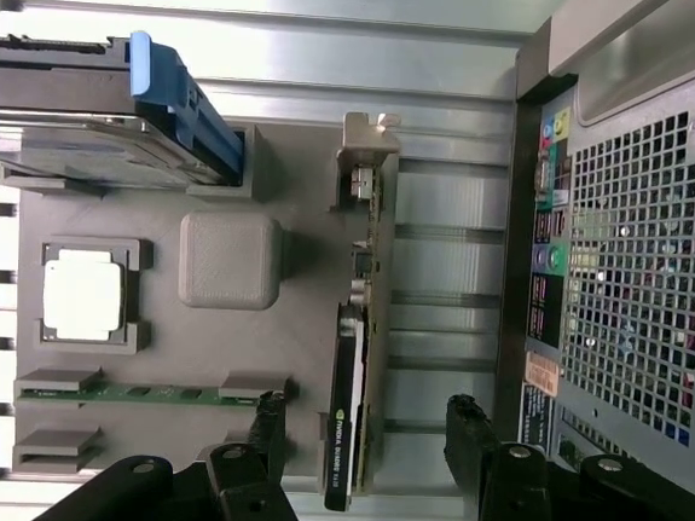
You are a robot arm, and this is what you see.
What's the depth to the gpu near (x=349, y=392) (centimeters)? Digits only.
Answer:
20.9
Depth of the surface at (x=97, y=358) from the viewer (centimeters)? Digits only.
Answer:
27.7
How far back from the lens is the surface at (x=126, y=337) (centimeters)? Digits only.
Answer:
26.7
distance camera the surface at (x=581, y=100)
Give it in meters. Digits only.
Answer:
0.232
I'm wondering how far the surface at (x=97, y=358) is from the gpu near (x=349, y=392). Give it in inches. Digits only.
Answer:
6.4
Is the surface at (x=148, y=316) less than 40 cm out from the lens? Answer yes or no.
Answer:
yes
